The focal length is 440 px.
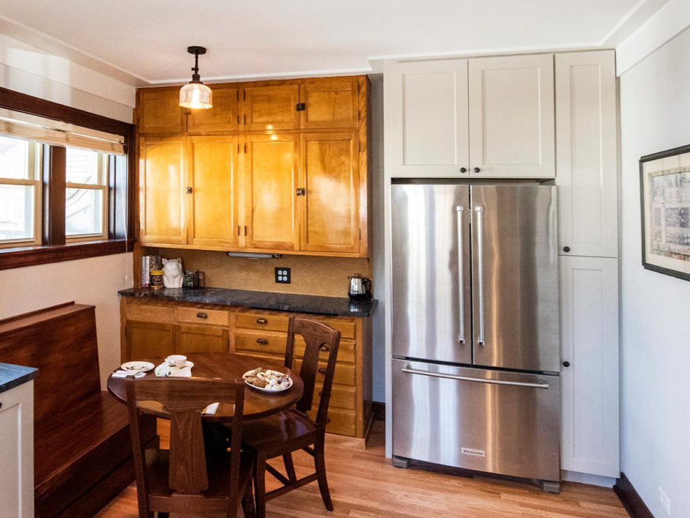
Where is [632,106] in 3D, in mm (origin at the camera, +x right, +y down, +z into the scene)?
(1564, -834, 2400)

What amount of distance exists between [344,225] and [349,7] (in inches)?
56.8

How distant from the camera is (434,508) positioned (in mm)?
2464

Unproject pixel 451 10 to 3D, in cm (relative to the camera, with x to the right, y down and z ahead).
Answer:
(53, -124, 215)

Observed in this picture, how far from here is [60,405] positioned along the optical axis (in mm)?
2640

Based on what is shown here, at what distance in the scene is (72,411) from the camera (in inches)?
105

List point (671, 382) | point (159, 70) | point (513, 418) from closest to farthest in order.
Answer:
point (671, 382)
point (513, 418)
point (159, 70)

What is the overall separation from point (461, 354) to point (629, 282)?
102 cm

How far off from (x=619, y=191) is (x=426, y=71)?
1.36m

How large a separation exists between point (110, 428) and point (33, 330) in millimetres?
742

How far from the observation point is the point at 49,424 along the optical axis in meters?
2.47

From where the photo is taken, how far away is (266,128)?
3251 millimetres

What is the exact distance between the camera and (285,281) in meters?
3.67

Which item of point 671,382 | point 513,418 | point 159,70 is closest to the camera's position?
point 671,382

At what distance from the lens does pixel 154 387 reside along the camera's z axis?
1.61 m

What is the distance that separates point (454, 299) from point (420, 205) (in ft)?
2.03

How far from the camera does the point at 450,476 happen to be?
2792 millimetres

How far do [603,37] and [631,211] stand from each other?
3.28ft

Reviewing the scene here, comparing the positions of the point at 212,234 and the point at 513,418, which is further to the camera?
the point at 212,234

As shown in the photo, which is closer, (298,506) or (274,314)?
(298,506)

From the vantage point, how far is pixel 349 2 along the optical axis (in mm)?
2061

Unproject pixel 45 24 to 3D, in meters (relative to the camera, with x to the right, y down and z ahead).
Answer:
(-1.63, -1.28, 2.30)

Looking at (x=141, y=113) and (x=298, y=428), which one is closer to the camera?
(x=298, y=428)
